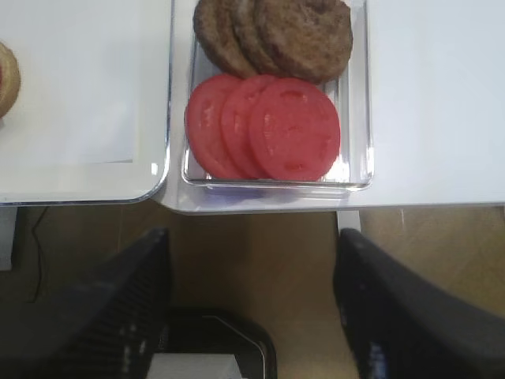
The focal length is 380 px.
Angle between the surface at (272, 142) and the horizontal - 31 degrees
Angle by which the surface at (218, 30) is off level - 38 degrees
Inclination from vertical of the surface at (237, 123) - 70 degrees
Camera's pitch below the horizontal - 77 degrees
